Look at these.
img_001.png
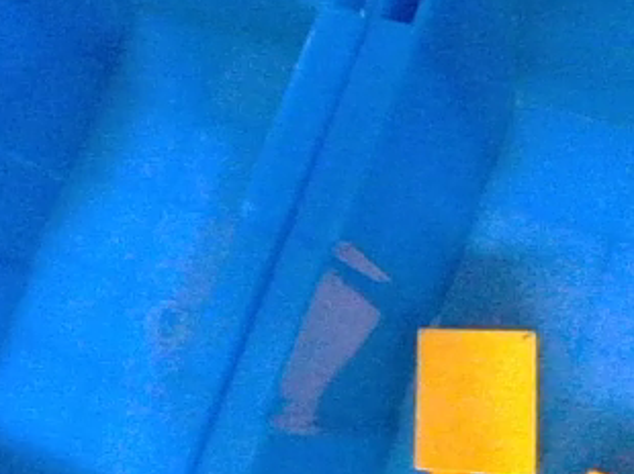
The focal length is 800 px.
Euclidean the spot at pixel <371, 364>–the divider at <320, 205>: 6.1 cm.
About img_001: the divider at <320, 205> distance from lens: 15.7 cm.
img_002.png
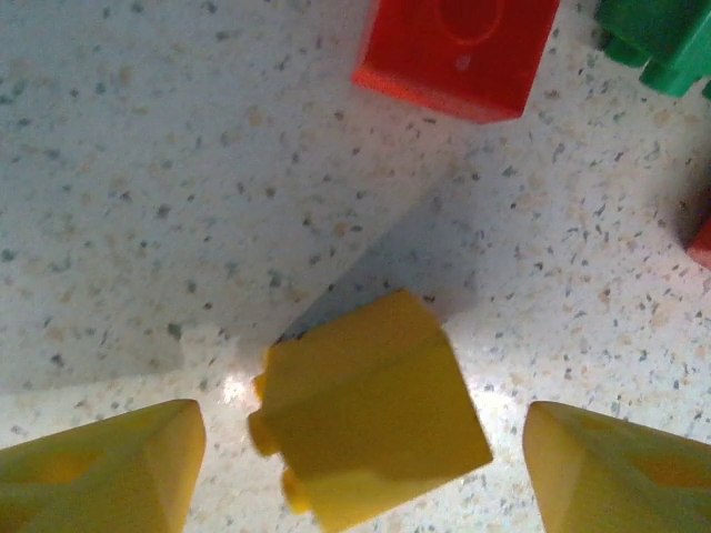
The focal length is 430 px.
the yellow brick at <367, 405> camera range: 8.5 cm.
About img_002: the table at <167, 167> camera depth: 9.5 cm.
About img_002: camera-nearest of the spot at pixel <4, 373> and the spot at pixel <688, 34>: The spot at pixel <688, 34>.
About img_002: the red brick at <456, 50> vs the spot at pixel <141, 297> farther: The spot at pixel <141, 297>.
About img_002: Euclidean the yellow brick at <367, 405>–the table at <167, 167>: 6.7 cm.
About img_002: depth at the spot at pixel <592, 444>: 6.9 cm.
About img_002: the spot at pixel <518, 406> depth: 12.4 cm.
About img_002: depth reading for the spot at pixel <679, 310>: 12.5 cm.
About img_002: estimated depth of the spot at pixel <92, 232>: 9.6 cm.
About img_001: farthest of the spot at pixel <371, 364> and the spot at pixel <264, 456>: The spot at pixel <371, 364>.
